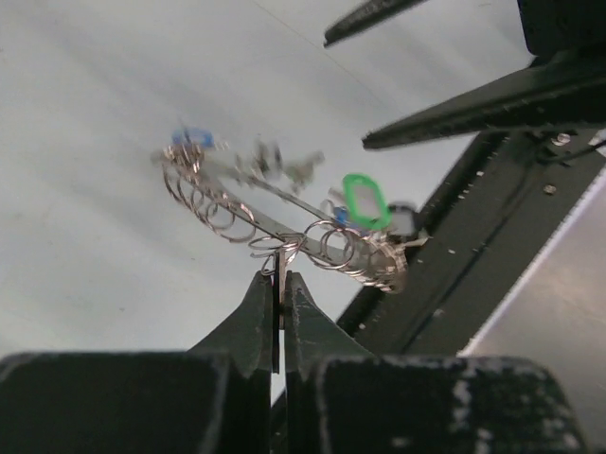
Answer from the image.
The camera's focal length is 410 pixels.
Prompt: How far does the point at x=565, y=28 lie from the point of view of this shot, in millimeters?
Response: Approximately 144 millimeters.

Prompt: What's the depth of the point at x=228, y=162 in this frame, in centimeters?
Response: Approximately 41.4 centimeters.

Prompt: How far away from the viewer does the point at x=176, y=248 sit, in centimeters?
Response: Approximately 41.7 centimeters.

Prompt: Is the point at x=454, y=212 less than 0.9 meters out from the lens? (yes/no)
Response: Yes.

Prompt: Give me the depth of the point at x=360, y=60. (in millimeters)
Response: Approximately 421 millimeters.

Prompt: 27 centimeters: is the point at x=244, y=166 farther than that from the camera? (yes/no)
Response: Yes.

